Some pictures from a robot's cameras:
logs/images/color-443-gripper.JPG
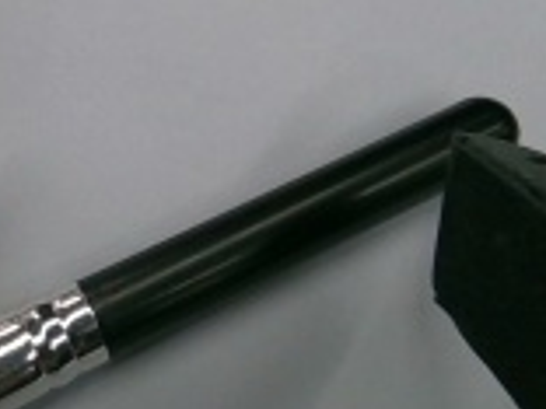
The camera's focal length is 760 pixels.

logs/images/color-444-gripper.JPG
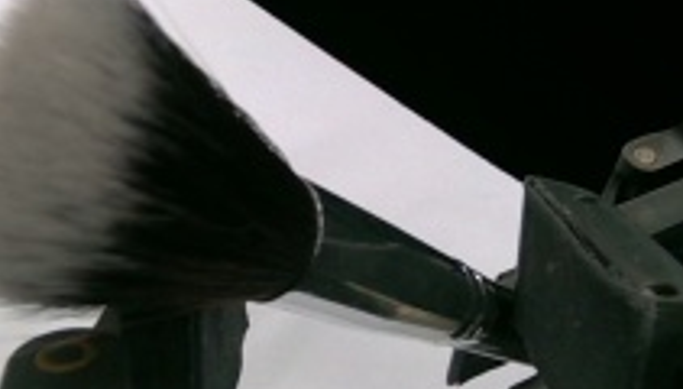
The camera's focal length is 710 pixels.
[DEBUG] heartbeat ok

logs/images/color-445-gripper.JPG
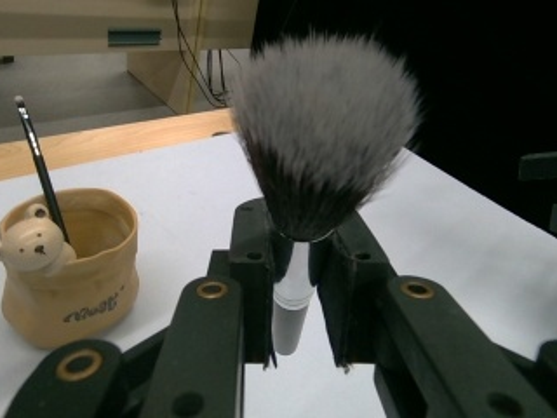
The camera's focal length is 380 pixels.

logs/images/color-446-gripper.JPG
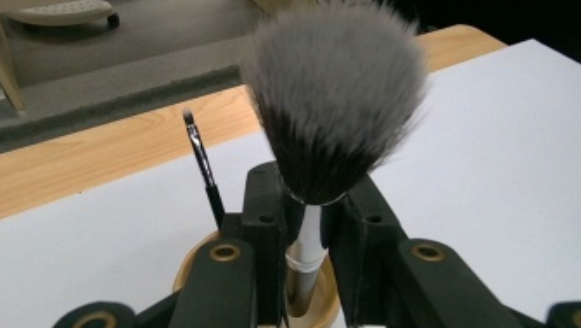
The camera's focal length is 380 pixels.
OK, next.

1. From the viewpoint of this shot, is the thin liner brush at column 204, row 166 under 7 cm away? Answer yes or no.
No.
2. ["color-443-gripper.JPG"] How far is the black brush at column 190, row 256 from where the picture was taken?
11.2 cm.
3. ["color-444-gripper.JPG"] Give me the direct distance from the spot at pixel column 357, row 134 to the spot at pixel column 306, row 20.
78.2 cm.
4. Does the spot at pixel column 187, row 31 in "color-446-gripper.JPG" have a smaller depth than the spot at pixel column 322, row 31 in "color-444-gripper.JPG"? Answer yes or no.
No.
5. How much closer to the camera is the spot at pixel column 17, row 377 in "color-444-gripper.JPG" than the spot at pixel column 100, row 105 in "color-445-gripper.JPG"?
161.6 cm.
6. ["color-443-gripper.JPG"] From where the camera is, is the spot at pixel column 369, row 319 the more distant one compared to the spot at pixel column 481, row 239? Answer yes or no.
Yes.
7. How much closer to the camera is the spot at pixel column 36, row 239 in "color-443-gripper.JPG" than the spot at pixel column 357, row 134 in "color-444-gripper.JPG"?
33.5 cm.
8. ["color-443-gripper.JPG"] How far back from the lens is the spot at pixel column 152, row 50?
13.4 cm.
